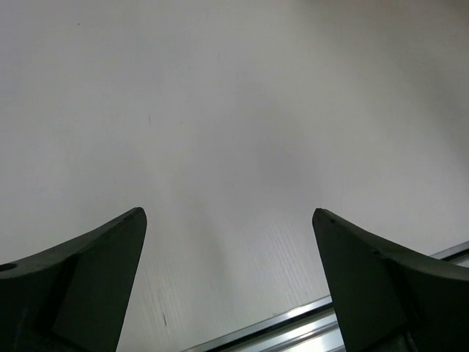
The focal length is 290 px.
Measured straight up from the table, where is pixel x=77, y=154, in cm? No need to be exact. 0
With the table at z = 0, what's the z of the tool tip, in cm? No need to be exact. 25
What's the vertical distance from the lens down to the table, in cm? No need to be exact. 40
